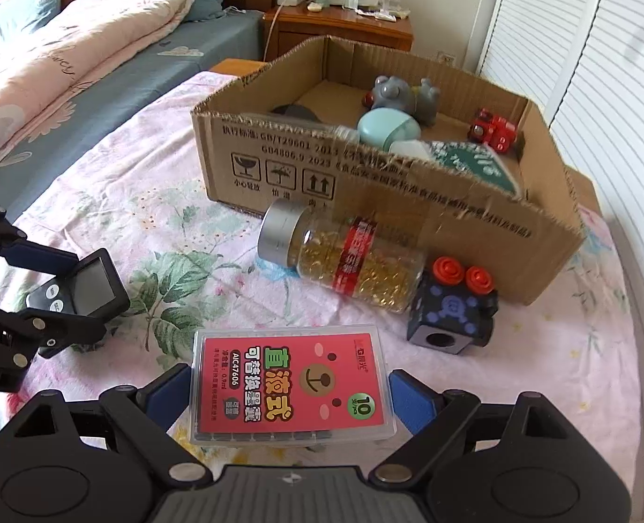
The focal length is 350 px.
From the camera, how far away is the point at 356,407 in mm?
124

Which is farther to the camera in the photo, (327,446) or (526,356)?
(526,356)

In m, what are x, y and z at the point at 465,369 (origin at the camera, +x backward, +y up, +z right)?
(-0.188, -0.062, 0.086)

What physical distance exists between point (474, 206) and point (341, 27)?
39.66 inches

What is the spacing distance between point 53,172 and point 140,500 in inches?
21.60

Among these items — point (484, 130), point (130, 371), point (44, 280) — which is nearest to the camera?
point (130, 371)

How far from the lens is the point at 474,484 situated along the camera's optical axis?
49mm

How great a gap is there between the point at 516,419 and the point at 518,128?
37.8 centimetres

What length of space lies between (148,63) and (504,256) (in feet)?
2.754

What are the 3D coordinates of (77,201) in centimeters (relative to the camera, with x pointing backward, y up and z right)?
(-24.6, 5.7, -20.9)

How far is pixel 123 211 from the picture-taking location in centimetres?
24.2

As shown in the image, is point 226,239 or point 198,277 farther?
point 226,239

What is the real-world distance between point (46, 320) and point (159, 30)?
39.39 inches

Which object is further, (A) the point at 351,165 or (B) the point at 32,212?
(B) the point at 32,212

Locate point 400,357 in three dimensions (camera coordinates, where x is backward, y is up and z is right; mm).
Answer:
(-190, -54, 45)

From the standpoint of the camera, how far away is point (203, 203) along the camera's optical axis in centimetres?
25.2

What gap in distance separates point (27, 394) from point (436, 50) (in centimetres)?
160.7

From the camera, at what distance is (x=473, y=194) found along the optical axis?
0.564ft

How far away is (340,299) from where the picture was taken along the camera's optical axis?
21.1 centimetres

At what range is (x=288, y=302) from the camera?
0.676ft

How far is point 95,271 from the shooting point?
186 millimetres

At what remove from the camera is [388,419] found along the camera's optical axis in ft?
0.401

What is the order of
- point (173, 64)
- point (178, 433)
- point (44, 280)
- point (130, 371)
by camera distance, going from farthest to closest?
point (173, 64), point (44, 280), point (130, 371), point (178, 433)
